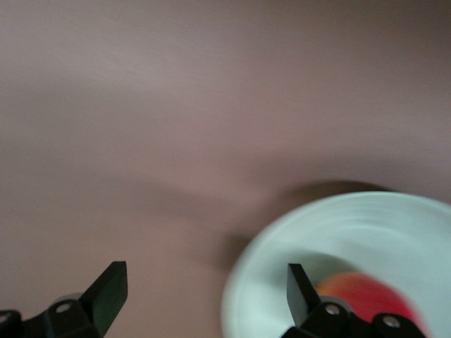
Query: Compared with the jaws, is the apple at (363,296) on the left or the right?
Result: right
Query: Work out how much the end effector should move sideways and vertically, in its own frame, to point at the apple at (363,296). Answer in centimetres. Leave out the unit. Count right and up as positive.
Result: (11.5, -4.1)
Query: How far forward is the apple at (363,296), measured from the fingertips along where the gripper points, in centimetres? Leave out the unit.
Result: 3.7
